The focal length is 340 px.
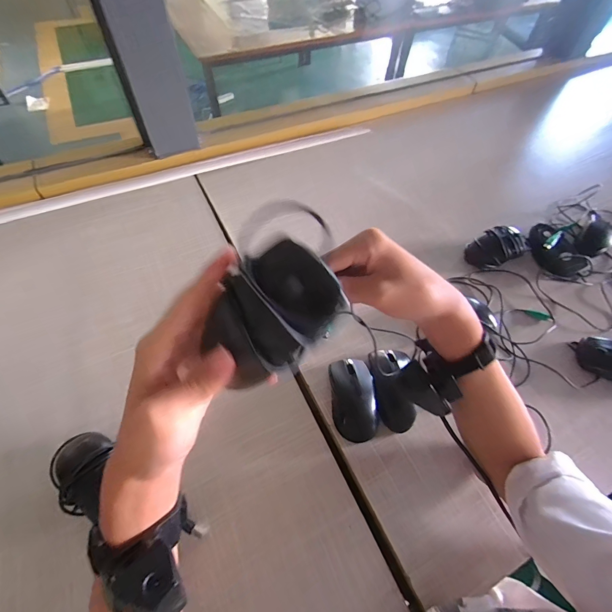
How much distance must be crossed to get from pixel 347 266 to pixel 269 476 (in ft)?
0.960

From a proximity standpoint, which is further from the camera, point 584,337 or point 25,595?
point 584,337

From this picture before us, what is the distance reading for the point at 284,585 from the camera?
35.4 centimetres

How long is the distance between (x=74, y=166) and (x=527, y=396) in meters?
0.894

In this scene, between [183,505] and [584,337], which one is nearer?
[183,505]

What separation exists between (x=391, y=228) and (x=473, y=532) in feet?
1.679

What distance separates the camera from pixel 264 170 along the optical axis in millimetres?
749

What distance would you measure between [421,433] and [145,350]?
368 mm

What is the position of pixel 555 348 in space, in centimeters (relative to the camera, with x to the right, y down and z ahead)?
(38.1, 6.5, 51.3)

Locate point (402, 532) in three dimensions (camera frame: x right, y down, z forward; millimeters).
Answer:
(109, 256, 379)

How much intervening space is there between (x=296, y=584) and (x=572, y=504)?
27.7 cm

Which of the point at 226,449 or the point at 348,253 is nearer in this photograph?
the point at 348,253

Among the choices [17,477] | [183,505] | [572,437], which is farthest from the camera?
[572,437]

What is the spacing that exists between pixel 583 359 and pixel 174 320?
1.946ft

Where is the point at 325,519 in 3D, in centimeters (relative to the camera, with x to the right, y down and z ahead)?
(2.2, 24.5, 38.5)

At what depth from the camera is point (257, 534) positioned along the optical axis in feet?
1.240

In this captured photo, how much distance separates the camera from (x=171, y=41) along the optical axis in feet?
1.853

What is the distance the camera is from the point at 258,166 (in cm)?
75.2

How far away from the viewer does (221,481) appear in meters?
0.406

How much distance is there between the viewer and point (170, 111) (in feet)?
2.107

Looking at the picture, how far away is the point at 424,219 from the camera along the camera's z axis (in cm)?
70.2

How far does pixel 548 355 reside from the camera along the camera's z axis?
493 mm

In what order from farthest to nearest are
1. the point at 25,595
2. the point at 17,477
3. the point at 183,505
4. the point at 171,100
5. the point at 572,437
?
the point at 171,100, the point at 572,437, the point at 17,477, the point at 25,595, the point at 183,505
